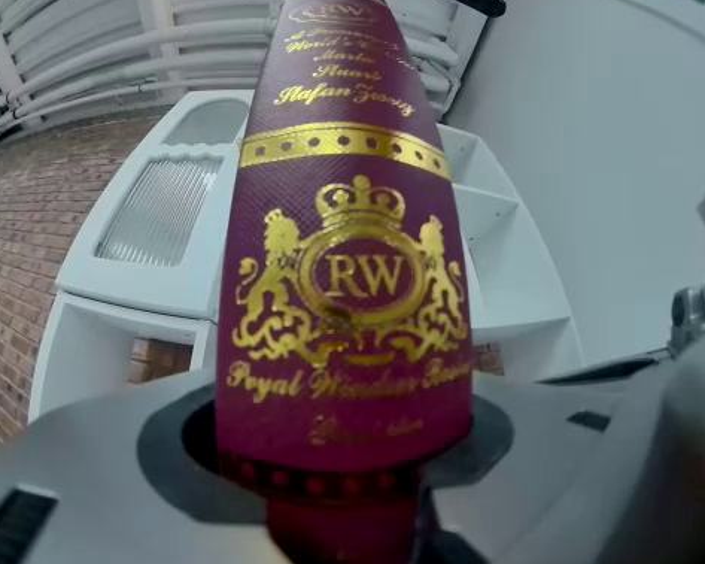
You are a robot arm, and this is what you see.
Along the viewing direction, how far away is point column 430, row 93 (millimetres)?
approx. 986 mm
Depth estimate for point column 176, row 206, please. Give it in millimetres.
approx. 293 mm
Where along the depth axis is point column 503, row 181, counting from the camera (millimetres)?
approx. 568 mm
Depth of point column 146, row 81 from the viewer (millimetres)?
approx. 672 mm
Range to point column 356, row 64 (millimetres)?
approx. 60 mm
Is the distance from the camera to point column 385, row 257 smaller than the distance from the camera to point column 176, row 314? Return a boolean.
true
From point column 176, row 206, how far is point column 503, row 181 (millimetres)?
approx. 812 mm
